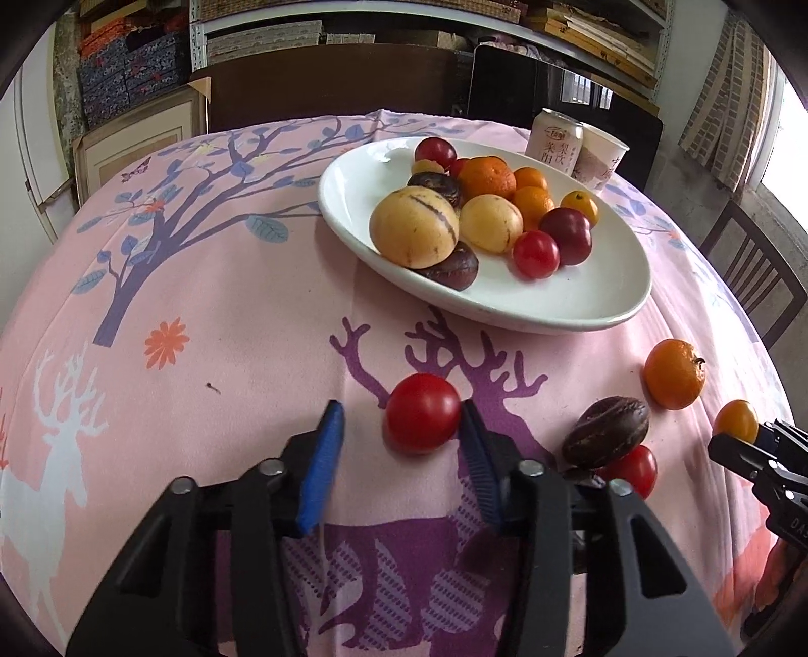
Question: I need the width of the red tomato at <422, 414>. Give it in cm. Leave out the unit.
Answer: 2.8

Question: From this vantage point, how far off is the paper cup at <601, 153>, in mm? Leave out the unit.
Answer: 272

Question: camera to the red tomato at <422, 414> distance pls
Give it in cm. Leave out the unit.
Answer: 10.9

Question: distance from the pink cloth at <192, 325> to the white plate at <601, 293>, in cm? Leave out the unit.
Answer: 26.0

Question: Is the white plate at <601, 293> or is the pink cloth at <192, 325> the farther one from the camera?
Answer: white plate

